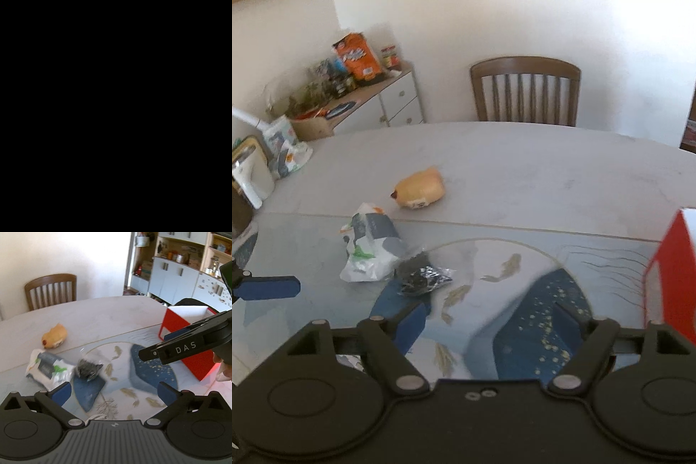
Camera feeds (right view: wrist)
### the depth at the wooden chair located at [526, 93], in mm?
1022 millimetres

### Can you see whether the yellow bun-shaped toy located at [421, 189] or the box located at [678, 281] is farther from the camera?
The yellow bun-shaped toy

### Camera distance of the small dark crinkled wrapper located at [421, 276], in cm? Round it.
28 centimetres

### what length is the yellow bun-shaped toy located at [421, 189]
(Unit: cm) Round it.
8 centimetres

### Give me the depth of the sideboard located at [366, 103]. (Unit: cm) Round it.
77 centimetres

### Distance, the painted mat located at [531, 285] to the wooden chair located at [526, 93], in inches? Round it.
40 inches

